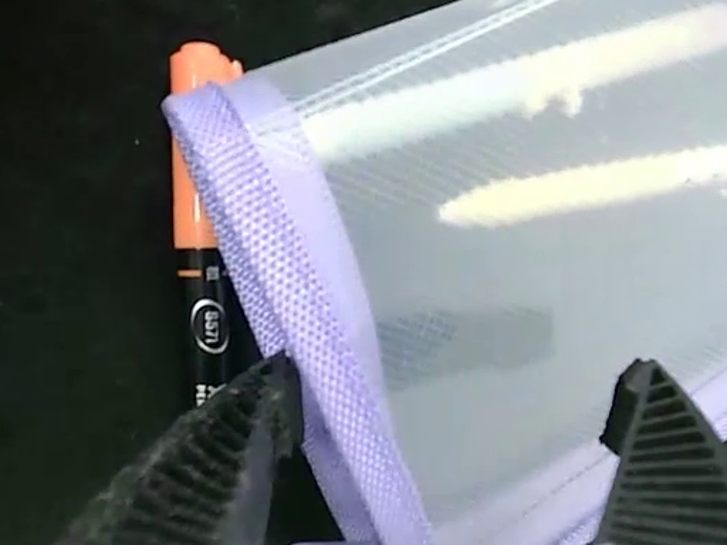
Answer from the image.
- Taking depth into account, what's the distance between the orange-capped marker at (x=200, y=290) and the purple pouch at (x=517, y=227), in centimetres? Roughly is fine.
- about 8 cm
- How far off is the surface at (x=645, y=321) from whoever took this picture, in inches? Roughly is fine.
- about 7 in
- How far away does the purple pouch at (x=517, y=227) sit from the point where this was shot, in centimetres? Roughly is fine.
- about 17 cm
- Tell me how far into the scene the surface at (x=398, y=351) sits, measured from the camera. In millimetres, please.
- about 159 mm
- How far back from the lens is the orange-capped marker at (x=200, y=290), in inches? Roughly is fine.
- about 5 in
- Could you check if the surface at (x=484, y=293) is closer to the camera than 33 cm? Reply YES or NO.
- YES
